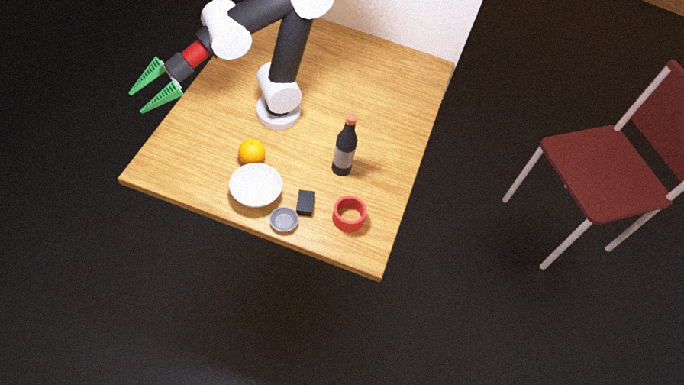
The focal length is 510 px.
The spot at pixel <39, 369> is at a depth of 1.86m.
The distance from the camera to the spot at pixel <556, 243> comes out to 2.46m.
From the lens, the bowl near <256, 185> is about 1.46m away.
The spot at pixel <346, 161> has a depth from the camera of 1.46m.
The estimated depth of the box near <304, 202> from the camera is 1.43m.
